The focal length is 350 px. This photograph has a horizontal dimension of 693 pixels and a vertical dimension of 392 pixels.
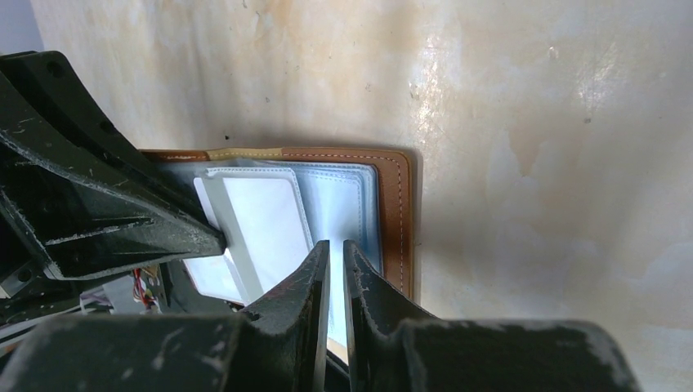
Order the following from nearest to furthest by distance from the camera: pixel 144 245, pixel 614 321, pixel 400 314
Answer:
pixel 400 314
pixel 614 321
pixel 144 245

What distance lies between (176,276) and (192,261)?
0.565 feet

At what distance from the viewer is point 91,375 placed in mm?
30

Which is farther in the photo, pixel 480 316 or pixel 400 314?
pixel 480 316

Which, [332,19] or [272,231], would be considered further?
[272,231]

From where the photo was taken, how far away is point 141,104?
0.30 metres

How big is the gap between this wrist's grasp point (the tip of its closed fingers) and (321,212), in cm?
1.6

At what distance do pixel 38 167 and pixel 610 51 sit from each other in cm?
21.6

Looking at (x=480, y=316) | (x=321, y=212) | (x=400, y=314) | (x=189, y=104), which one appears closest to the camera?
(x=400, y=314)

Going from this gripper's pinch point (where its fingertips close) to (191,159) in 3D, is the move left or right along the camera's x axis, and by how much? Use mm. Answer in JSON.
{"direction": "left", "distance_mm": 72}

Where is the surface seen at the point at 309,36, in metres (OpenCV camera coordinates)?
(-0.016, -0.067, 0.146)

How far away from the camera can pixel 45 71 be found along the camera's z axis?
15.8cm

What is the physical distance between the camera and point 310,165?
0.14 m

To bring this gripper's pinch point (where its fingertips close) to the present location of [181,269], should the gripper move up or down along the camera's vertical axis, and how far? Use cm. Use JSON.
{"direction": "down", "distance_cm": 4.8}

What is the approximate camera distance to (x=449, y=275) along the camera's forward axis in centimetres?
13.1

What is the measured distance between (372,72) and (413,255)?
71 mm

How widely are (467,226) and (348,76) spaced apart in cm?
7.2

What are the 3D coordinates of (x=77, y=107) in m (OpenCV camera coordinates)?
(-0.127, -0.043, 0.164)

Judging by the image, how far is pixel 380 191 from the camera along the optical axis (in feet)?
0.44

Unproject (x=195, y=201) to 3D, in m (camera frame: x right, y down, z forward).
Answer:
(-0.077, 0.001, 0.180)

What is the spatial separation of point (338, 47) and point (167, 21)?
0.512 ft

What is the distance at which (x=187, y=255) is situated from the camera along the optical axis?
0.584 ft

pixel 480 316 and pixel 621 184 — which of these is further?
pixel 480 316

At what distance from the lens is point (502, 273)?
0.12 metres

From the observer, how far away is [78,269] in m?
0.18

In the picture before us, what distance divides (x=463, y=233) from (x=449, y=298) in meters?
0.03

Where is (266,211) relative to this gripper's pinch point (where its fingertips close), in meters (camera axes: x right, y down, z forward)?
(-0.034, -0.014, 0.016)
